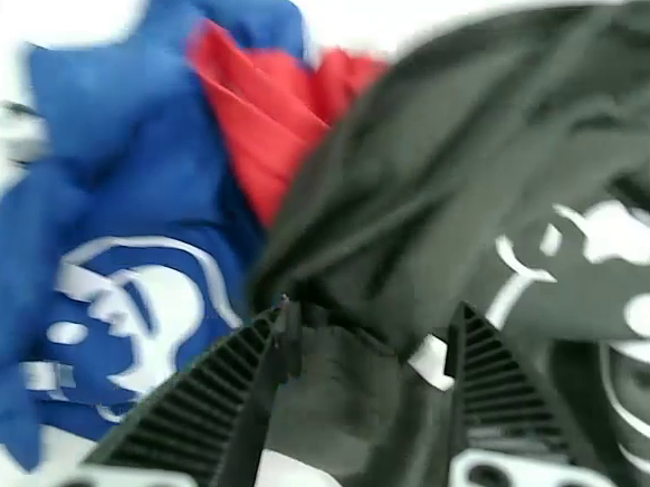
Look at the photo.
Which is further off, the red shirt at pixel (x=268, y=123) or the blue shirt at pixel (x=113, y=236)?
The more distant is the blue shirt.
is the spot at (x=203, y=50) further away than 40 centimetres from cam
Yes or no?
No.
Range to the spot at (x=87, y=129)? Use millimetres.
Maybe 194 millimetres.
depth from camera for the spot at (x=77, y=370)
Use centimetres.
Looks like 23.4 centimetres.
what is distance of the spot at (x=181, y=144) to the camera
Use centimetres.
I'd say 21.0 centimetres.
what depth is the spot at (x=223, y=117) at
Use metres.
Roughly 0.193 metres from the viewpoint.
